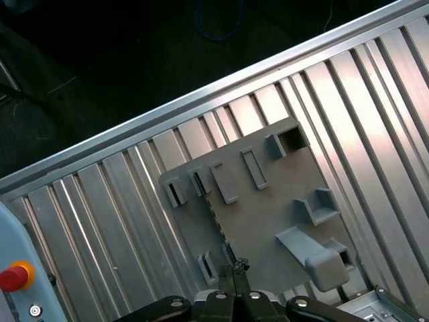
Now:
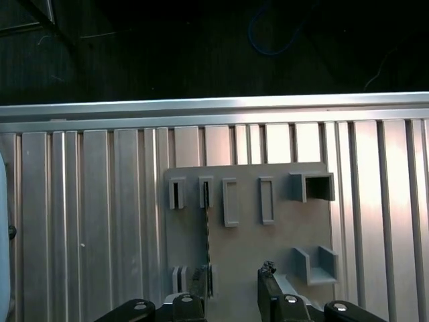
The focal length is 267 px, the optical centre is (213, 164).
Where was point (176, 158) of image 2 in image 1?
[164, 163]
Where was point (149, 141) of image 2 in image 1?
[135, 158]
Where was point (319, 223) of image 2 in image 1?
[308, 169]
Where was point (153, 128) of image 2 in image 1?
[135, 145]
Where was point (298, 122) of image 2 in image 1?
[256, 90]
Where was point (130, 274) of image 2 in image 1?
[164, 276]
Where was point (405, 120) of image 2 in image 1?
[350, 50]
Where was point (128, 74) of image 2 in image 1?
[103, 108]
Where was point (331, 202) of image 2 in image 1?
[311, 147]
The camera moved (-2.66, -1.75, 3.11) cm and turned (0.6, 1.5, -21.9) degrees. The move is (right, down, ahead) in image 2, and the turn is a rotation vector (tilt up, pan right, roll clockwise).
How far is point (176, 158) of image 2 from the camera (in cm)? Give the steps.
In image 1: (164, 163)
Lens distortion: small
Without the rotation = (164, 163) rotated by (-0.6, -1.5, 21.9) degrees = (160, 146)
Disparity in x = 160 - 176 = -16 px
Pixels from centre = 160 - 213 = -53 px
Depth = (focal length * move right - pixels from centre * move ahead) / disparity = (267 * (-2.66) - (-53) * 3.11) / (-16) = (-710.22 - (-164.83)) / (-16) = -545.39 / (-16) = 34.1 cm
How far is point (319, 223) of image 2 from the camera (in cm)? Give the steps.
In image 1: (308, 169)
Lens distortion: small
Without the rotation = (308, 169) rotated by (-0.6, -1.5, 21.9) degrees = (291, 205)
Disparity in x = 291 - 319 = -28 px
Pixels from centre = 291 - 213 = 78 px
Depth = (focal length * move right - pixels from centre * move ahead) / disparity = (267 * (-2.66) - 78 * 3.11) / (-28) = (-710.22 - 242.58) / (-28) = -952.8 / (-28) = 34.0 cm
